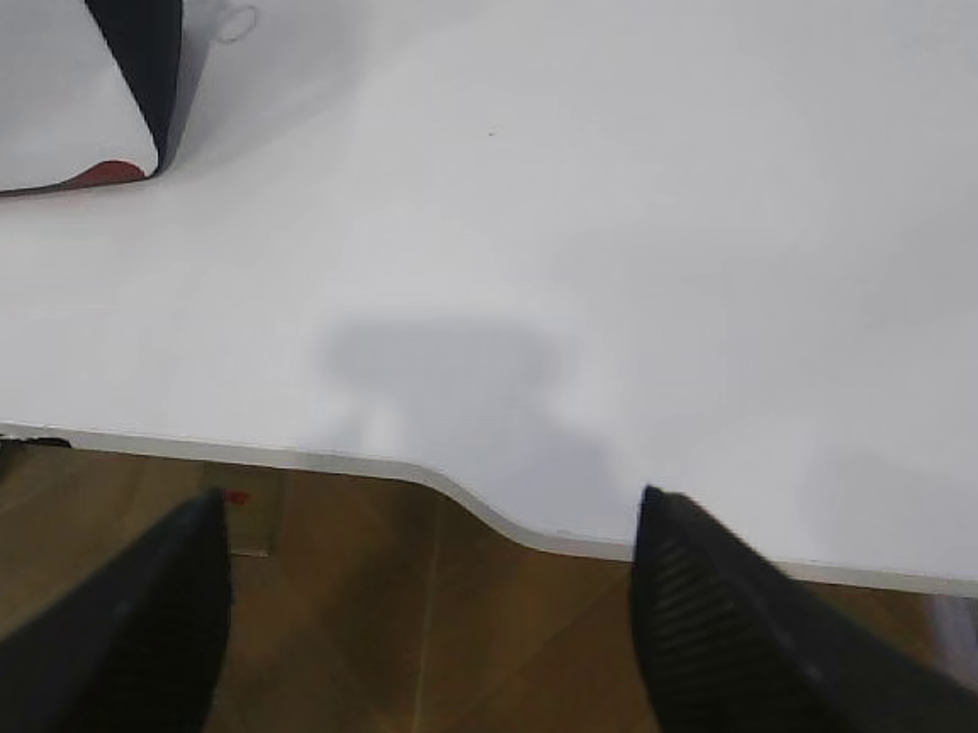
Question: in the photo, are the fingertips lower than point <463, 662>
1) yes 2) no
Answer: 2) no

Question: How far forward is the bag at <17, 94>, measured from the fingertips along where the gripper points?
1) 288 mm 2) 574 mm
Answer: 1) 288 mm

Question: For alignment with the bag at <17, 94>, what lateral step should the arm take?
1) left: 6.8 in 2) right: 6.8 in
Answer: 1) left: 6.8 in

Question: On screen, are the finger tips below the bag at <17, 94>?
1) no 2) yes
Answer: 2) yes

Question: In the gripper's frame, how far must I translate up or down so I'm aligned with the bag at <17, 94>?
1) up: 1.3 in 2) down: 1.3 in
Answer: 1) up: 1.3 in

